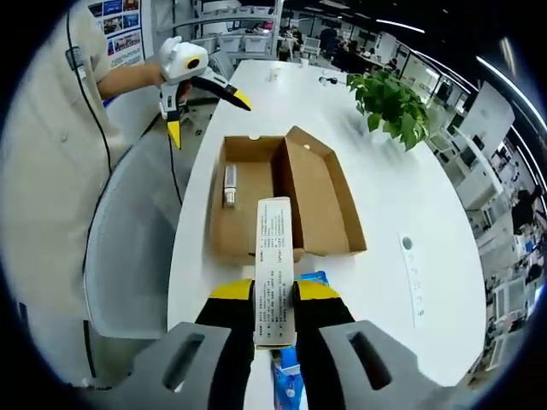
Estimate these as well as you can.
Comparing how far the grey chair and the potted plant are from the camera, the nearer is the grey chair.
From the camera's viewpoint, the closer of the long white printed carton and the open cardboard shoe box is the long white printed carton.
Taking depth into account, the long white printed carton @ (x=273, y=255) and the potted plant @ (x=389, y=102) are 0.617 m apart.
